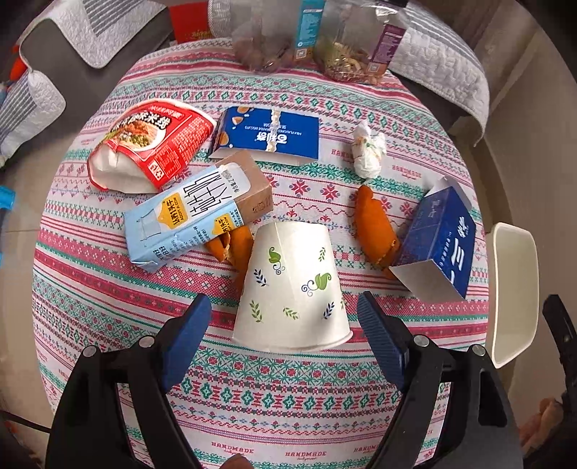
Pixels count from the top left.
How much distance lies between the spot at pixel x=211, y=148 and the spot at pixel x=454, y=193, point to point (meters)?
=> 0.249 meters
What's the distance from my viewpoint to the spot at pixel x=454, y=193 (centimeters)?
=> 17.0 centimeters
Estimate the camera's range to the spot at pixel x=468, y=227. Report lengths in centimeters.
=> 16.2 centimeters
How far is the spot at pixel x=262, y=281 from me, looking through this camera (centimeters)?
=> 13.5 centimeters
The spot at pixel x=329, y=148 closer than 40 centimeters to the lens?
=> yes
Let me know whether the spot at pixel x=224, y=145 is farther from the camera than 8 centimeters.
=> yes
